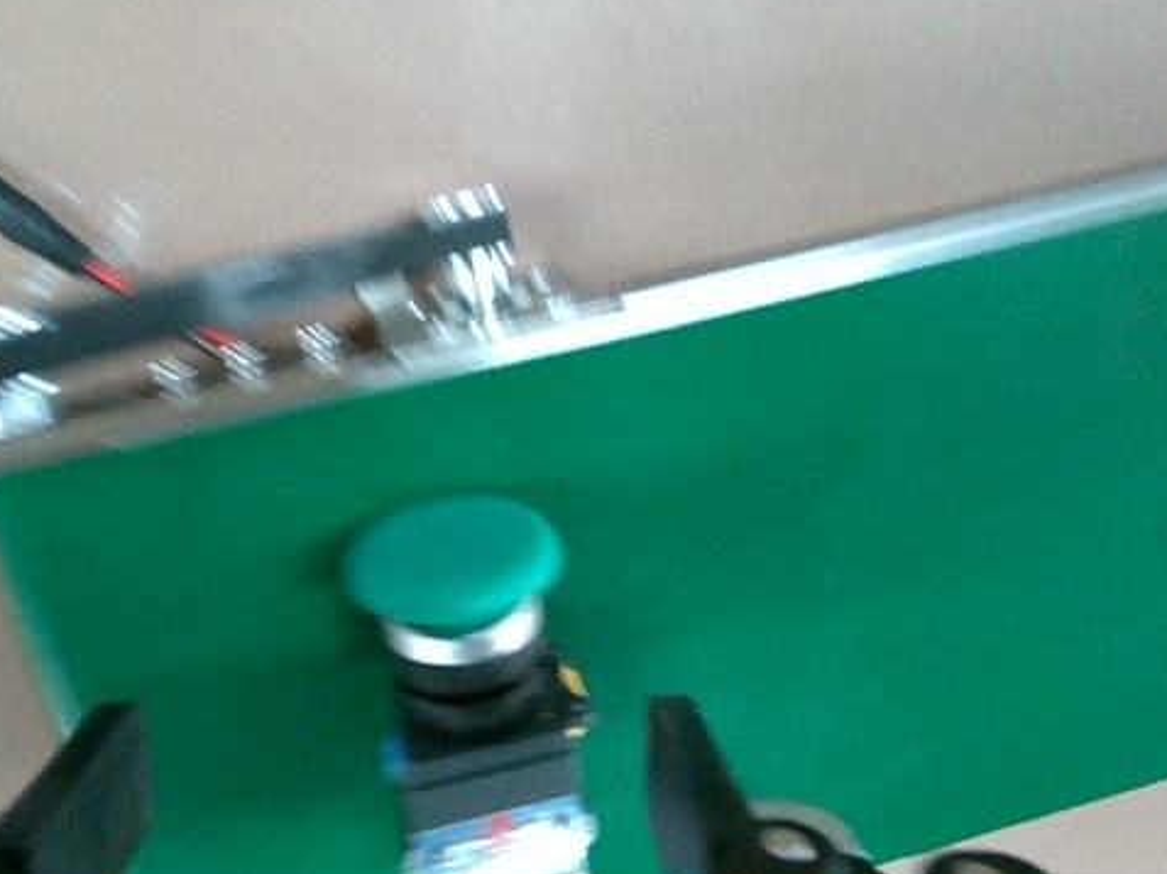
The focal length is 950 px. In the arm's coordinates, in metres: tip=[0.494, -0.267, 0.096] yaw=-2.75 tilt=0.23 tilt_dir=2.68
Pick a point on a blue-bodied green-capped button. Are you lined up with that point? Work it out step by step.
Blue-bodied green-capped button: pixel (444, 566)
Where the gripper would land: (389, 653)
Offset right in the image ≈ 0.011 m
Offset up in the image ≈ 0.018 m
Image right, in the arm's axes = (cos(yaw), sin(yaw)) = (cos(-2.75), sin(-2.75)) = (-0.924, -0.382)
Image up, in the arm's axes = (-sin(yaw), cos(yaw)) = (0.382, -0.924)
Move = offset right * image right + offset up * image up = 0.011 * (-0.924, -0.382) + 0.018 * (0.382, -0.924) = (-0.003, -0.021) m
Goal = tip + move = (0.494, -0.267) + (-0.003, -0.021) = (0.491, -0.288) m
Distance to move = sqrt((-0.003)^2 + (-0.021)^2) = 0.021 m
Lined up (within 0.02 m)? 0.021 >= 0.02, so no
